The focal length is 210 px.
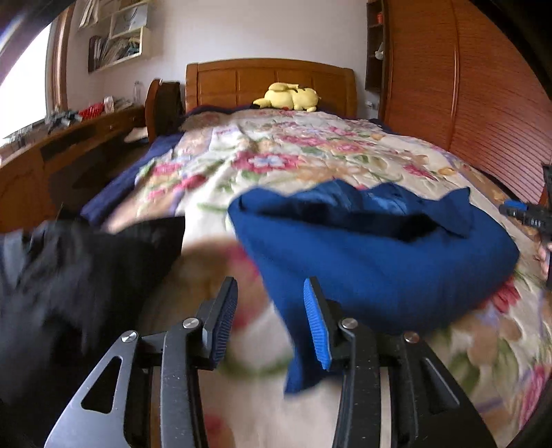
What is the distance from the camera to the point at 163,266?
20.2 cm

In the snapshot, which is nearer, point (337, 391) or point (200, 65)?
point (337, 391)

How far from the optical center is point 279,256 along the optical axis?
0.193 meters

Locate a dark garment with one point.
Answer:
[69,276]

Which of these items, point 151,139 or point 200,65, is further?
point 200,65

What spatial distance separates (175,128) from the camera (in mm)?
1040

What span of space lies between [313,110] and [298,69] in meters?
0.471

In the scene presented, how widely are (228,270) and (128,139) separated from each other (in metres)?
1.344

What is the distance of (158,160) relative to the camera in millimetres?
625

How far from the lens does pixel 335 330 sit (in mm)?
72

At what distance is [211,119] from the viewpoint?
1.146 metres

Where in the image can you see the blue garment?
(380, 258)

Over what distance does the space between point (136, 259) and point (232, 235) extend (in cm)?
15.7

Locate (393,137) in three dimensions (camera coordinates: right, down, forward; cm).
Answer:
(64.2, -49.5, 90.4)

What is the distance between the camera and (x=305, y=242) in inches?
7.93

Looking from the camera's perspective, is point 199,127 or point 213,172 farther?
point 199,127

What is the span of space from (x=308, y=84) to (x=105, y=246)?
1819 mm

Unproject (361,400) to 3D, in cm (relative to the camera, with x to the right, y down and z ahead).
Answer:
(2.4, 4.5, 3.9)

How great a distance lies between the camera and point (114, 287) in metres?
0.131

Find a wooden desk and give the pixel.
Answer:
(69, 138)
